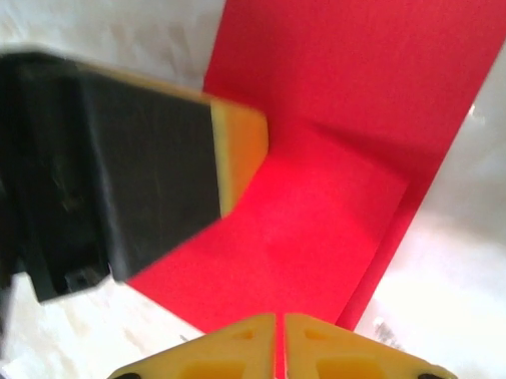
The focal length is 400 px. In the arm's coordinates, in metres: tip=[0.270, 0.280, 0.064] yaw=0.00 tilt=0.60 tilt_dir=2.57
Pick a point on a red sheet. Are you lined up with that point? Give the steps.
Red sheet: pixel (364, 42)
Spot straight below the gripper: (356, 263)
Error right in the picture ≈ 0.002 m
Error up in the picture ≈ 0.075 m
Picture right, in the arm's axes = (cos(yaw), sin(yaw)) = (cos(0.00), sin(0.00)) = (1.000, 0.000)
Picture up, in the arm's axes = (-sin(yaw), cos(yaw)) = (0.000, 1.000)
Move = error right × picture right + error up × picture up = 0.002 × (1.000, 0.000) + 0.075 × (0.000, 1.000) = (0.002, 0.075) m
Goal = tip + move = (0.270, 0.280) + (0.002, 0.075) = (0.272, 0.355) m
Distance to move = √(0.002² + 0.075²) = 0.075 m
Lined up (within 0.02 m)? 0.075 ≥ 0.02, so no
